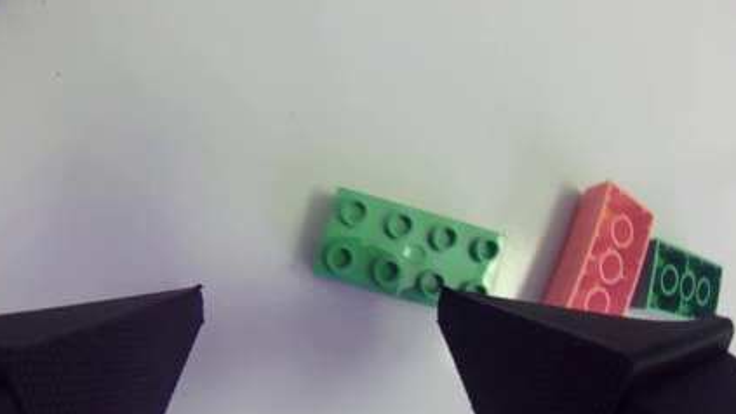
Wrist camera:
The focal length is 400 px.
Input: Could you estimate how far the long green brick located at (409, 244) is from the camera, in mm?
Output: 131 mm
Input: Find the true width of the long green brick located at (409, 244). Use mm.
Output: 31 mm
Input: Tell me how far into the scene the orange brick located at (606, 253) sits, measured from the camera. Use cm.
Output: 12.6 cm
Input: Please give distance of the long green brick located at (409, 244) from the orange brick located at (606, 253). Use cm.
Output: 8.2 cm
